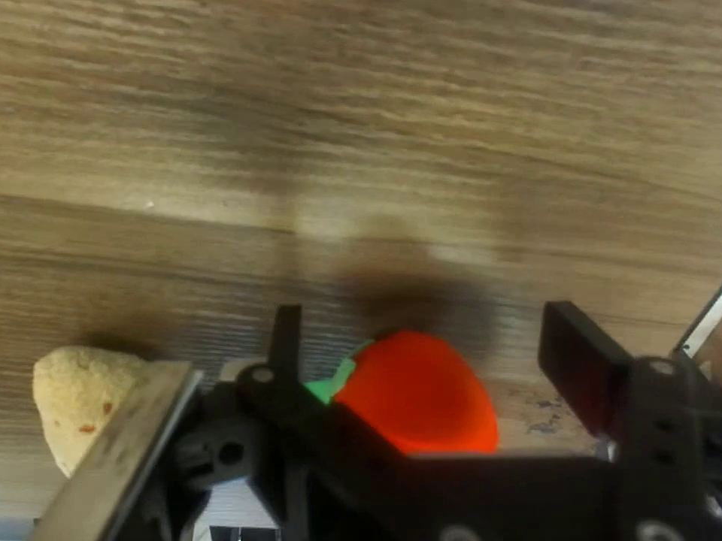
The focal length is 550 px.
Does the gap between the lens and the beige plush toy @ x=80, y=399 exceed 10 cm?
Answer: yes
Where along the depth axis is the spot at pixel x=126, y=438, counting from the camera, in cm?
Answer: The depth is 9.5 cm.
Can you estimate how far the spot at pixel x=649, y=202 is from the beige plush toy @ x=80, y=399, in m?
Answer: Roughly 0.174 m.
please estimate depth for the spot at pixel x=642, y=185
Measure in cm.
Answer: Depth: 16.2 cm.
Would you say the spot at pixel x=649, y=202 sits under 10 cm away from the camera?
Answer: no
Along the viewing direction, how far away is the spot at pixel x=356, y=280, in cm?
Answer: The depth is 17.3 cm.
